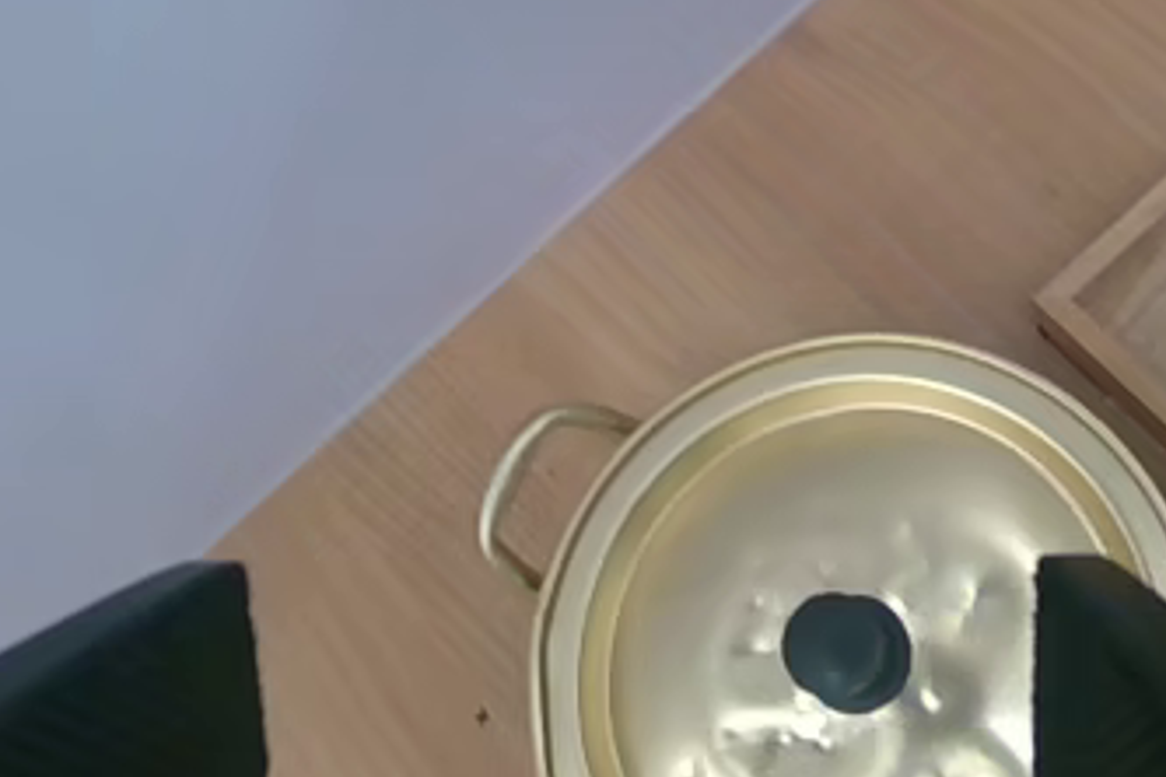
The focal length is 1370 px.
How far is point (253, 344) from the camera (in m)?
0.422
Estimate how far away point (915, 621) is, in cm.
33.0
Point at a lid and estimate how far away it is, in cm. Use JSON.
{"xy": [789, 596], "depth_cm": 34.1}
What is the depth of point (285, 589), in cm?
46.4
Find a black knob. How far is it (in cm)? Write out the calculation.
Location: (845, 645)
Endpoints: (803, 603), (895, 695)
Size in the image = sqrt((895 - 803)^2 + (695 - 603)^2) = 130 px
Physical size: about 3.1 cm
Depth = focal length * physical size / size in the image = 1370 * 3.1 / 130 = 32.7 cm
